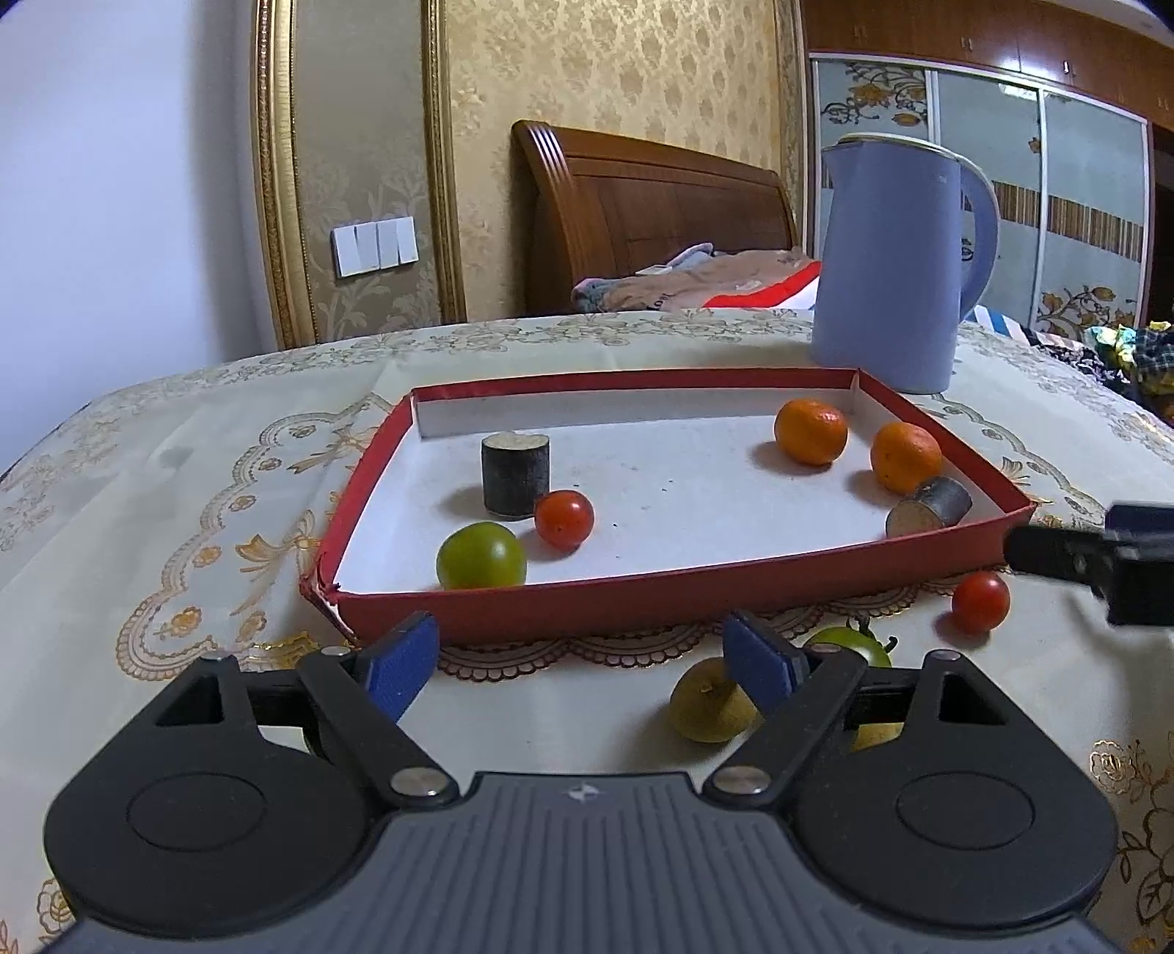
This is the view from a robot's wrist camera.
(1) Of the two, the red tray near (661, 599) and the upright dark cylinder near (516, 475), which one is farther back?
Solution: The farther one is the upright dark cylinder.
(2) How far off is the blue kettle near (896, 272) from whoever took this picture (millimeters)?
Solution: Depth: 389 mm.
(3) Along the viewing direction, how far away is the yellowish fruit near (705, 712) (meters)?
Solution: Close to 0.149 m.
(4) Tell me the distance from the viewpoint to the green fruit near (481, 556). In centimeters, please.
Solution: Roughly 19.3 cm from the viewpoint.
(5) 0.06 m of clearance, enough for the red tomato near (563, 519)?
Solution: Yep.
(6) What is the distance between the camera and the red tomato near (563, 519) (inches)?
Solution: I'd say 9.2 in.
